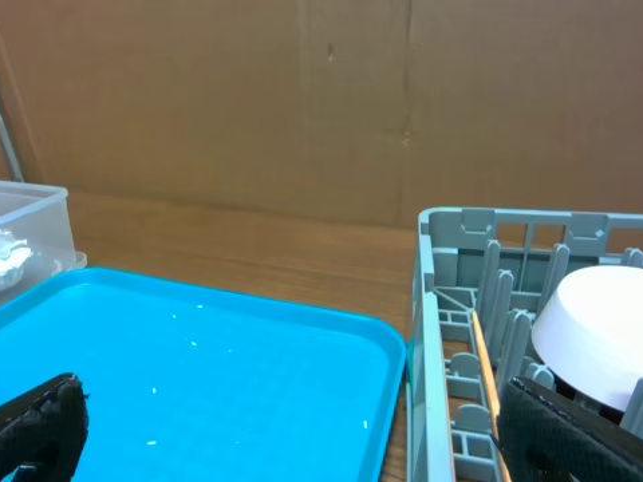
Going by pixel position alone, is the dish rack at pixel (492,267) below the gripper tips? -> No.
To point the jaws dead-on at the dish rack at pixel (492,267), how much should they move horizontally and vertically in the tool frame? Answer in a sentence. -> To line the gripper up with the dish rack at pixel (492,267) in its own frame, it should move 18.1 cm to the right and 11.5 cm down.
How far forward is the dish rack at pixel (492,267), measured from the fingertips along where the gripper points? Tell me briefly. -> About 27.8 cm, forward only.
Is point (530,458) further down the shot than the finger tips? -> Yes.
